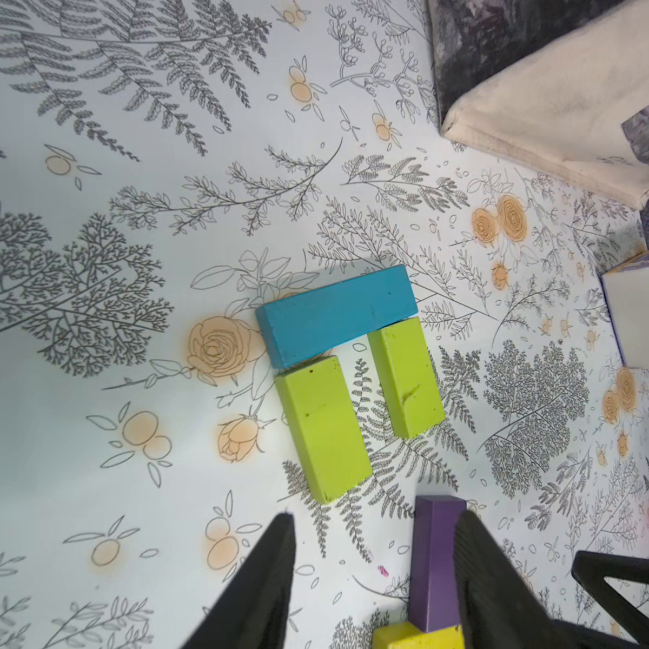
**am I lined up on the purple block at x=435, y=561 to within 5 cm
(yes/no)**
No.

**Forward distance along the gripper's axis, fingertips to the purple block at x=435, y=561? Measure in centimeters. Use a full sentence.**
The remaining forward travel before the fingers are even with the purple block at x=435, y=561 is 6.1 cm.

